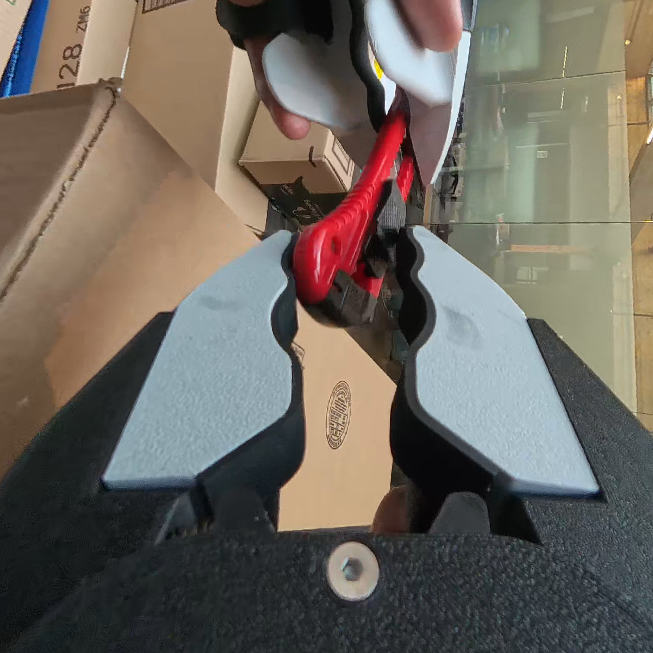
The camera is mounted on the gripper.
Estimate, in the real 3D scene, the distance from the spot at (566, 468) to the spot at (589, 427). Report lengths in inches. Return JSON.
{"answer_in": 0.4}
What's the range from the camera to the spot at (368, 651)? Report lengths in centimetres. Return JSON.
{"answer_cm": 4.9}
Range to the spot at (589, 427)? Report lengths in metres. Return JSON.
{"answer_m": 0.071}
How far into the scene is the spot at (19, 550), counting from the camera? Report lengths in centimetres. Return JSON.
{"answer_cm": 6.1}
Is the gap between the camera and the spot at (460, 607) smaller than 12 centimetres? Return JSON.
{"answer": true}
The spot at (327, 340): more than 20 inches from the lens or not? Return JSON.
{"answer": false}
